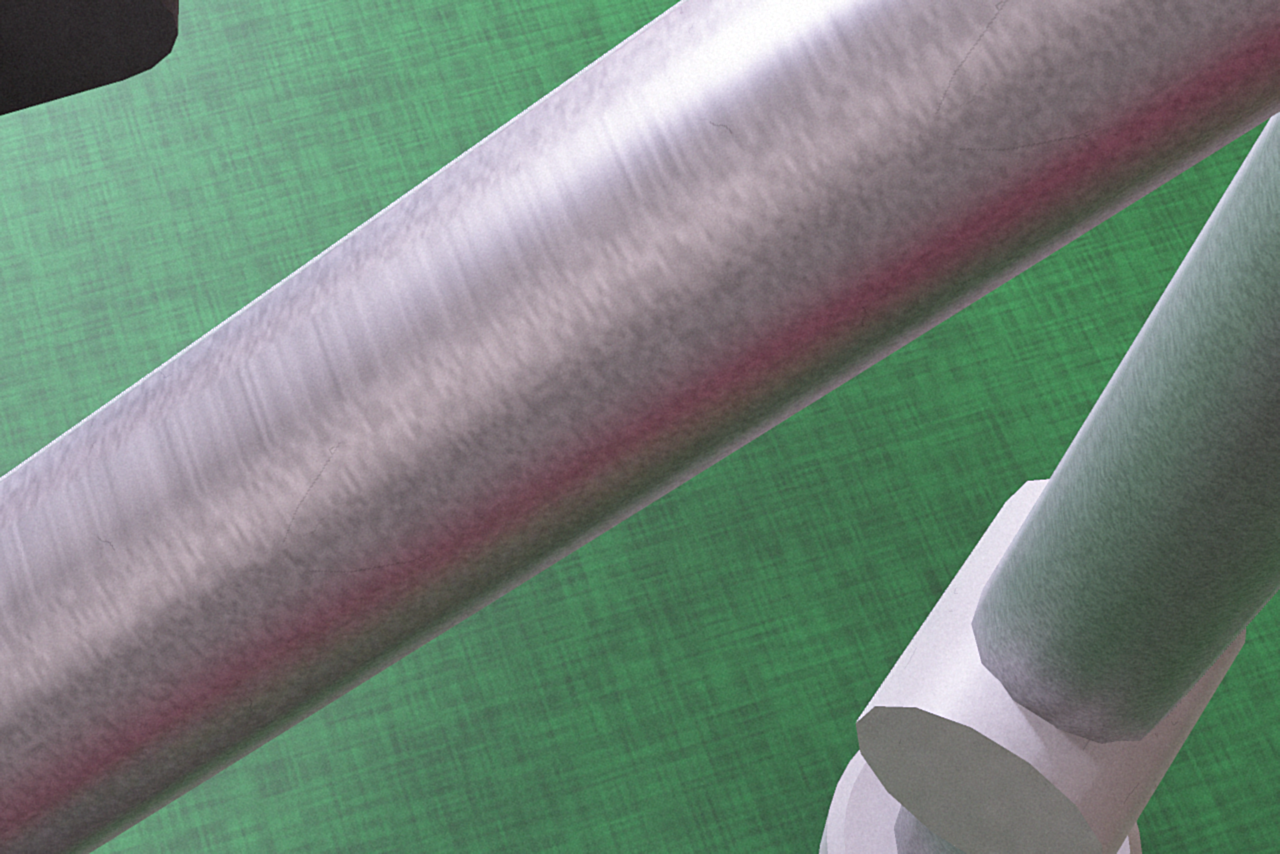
the surface at x=973, y=838/the surface at x=997, y=107 closer to camera - The surface at x=997, y=107.
farther target (the surface at x=989, y=108, the surface at x=846, y=807) - The surface at x=846, y=807.
the surface at x=1265, y=327 range from camera - 40 cm.
range to the surface at x=927, y=797 - 58 cm.
the surface at x=437, y=458 z-depth - 29 cm.
measured distance the surface at x=989, y=108 to the surface at x=846, y=807 - 42 cm.
